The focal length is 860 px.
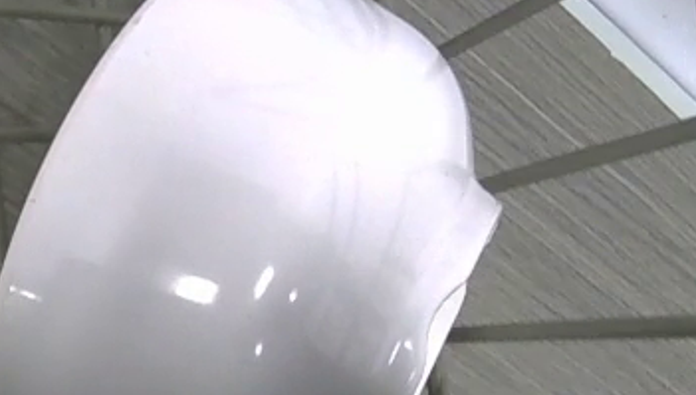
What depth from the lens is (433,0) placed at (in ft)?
1.02

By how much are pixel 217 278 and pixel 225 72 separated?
2.8cm

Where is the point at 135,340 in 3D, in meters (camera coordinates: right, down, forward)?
(-0.028, 0.019, 0.109)

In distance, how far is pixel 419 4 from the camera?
30.9 centimetres

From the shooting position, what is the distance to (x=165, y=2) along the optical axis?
0.391ft

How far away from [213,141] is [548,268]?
9.02 inches

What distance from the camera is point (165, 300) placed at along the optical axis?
0.11 m

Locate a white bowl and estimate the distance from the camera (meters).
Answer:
(229, 245), 0.112 meters

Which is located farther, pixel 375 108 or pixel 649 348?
pixel 649 348

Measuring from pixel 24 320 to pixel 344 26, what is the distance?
0.204 feet

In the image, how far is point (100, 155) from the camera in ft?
0.36

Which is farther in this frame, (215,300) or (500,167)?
(500,167)

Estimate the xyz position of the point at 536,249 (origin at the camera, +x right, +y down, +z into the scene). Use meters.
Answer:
(0.065, 0.019, 0.321)

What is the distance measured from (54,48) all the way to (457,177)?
149mm

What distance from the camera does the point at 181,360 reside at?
0.362ft

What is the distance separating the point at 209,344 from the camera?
111mm

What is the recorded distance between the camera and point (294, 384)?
11.7 centimetres

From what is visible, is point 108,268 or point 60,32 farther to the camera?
point 60,32
